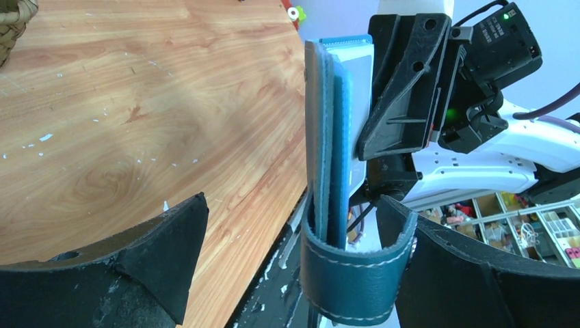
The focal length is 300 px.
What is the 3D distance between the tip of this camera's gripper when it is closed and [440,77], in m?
0.166

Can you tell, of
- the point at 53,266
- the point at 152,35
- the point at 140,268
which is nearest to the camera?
the point at 53,266

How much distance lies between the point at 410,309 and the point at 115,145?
0.800 ft

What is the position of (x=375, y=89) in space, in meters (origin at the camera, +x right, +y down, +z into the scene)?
(0.058, -0.056, 0.213)

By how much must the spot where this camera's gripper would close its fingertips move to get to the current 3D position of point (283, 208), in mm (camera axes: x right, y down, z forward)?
(-15, 40, 258)

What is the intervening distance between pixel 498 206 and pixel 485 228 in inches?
16.67

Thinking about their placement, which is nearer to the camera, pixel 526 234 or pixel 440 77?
pixel 440 77

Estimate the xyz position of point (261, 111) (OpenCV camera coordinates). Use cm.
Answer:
(-5.1, -8.4, 44.3)

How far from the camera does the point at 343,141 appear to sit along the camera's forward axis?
73 millimetres

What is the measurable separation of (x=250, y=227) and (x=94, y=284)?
0.934 feet

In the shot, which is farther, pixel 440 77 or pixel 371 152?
pixel 440 77

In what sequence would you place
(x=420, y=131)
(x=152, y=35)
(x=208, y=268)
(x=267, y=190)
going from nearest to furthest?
(x=420, y=131) < (x=208, y=268) < (x=152, y=35) < (x=267, y=190)

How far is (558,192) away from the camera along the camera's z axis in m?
0.450

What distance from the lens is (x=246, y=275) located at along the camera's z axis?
0.315 metres

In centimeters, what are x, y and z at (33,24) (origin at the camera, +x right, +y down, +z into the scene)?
(-19.7, -10.8, 22.1)

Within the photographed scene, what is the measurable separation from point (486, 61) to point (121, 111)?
1.077ft

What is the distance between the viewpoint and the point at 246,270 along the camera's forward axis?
0.317m

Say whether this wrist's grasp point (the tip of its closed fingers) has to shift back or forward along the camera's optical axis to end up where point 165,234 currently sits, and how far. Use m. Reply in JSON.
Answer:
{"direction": "back", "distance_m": 0.052}

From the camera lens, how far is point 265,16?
563mm

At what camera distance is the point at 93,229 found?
21.0 centimetres

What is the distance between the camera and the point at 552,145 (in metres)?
0.385

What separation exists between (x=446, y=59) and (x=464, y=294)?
0.204 meters

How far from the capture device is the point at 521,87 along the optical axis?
2.049ft

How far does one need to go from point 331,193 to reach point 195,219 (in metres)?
0.073

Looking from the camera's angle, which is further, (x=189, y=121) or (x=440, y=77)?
(x=189, y=121)

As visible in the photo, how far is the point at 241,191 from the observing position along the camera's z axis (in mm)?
350

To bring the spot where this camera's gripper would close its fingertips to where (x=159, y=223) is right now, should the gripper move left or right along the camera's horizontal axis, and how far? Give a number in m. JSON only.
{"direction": "left", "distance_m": 0.045}
